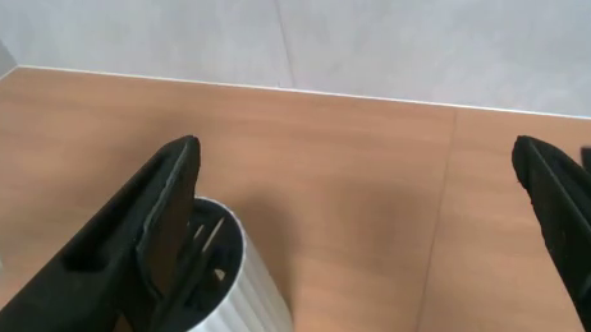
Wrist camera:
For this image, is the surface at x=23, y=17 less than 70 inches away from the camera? yes
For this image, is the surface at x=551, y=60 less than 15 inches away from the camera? no
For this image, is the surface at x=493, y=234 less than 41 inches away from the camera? yes
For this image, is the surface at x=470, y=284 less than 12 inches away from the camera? no
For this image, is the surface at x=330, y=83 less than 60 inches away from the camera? yes
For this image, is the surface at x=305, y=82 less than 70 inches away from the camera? yes
